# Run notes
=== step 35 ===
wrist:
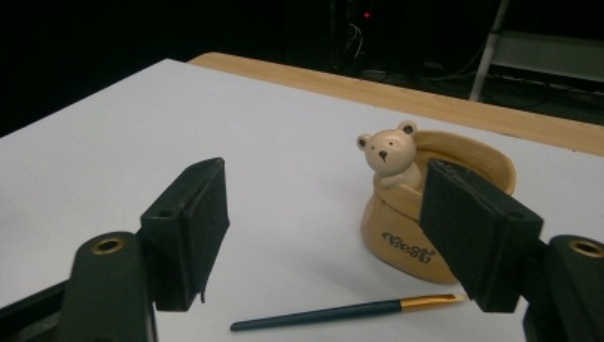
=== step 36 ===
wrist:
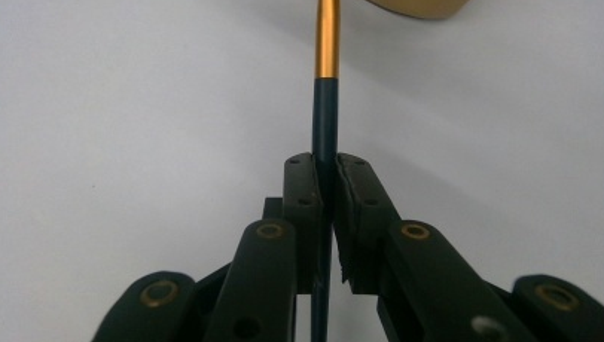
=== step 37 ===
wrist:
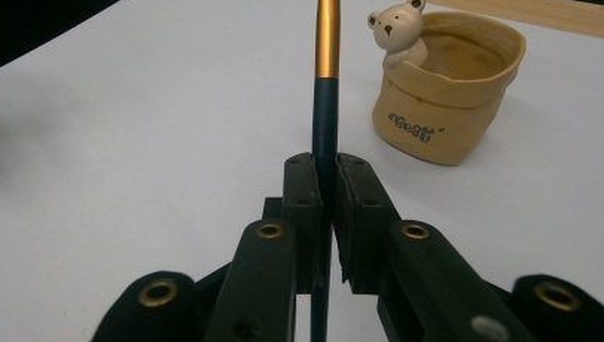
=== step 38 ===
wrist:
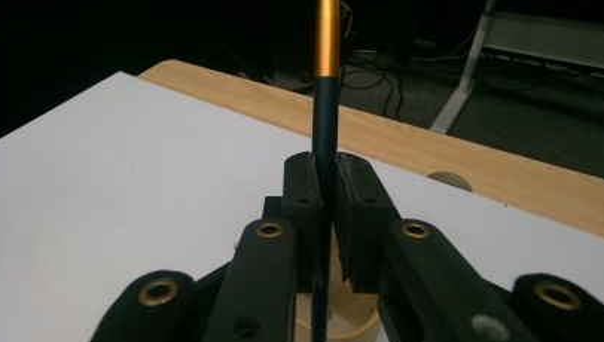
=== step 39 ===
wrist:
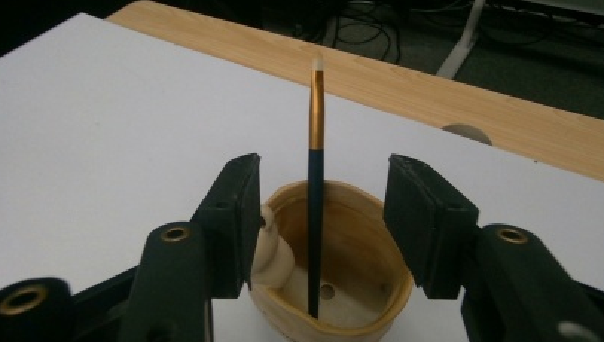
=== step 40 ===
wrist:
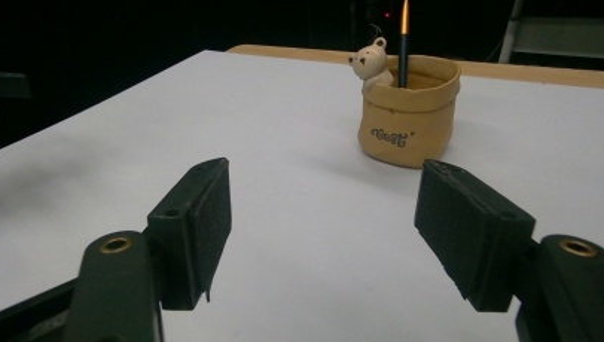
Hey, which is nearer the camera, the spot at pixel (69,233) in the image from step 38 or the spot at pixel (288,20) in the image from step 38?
spot at pixel (69,233) in the image from step 38

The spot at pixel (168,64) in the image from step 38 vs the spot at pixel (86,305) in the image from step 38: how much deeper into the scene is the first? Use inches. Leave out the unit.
12.9

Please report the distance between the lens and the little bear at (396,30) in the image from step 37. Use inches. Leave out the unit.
7.1

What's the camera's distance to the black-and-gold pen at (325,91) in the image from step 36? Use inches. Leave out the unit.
3.4

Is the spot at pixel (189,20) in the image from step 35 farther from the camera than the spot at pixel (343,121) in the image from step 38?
Yes

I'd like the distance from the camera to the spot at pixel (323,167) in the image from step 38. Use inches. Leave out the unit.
3.6

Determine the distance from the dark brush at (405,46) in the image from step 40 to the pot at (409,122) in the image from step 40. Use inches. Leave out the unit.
2.8

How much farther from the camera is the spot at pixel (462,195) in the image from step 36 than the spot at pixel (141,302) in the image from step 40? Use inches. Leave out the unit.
3.5

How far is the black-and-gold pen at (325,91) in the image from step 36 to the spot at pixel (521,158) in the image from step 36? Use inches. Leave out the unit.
4.1

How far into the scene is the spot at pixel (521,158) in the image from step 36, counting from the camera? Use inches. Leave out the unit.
5.5

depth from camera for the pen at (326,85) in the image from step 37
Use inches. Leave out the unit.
3.4

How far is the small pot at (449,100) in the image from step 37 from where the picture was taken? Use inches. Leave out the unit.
7.3

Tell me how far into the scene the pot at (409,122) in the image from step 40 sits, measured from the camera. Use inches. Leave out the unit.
10.2

